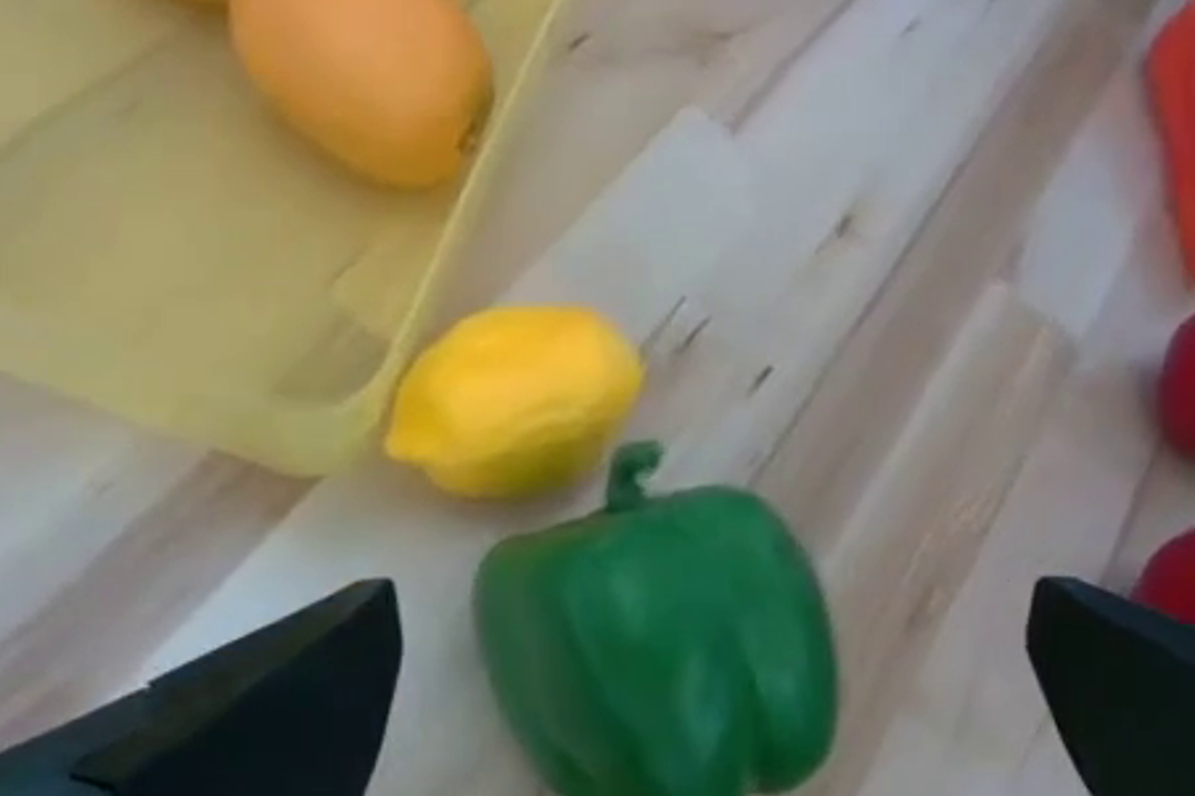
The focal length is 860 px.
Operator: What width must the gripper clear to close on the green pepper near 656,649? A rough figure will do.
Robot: 8 centimeters
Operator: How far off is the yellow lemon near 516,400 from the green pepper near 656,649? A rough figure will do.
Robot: 7 centimeters
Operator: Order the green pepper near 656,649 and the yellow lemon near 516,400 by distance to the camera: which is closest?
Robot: the green pepper
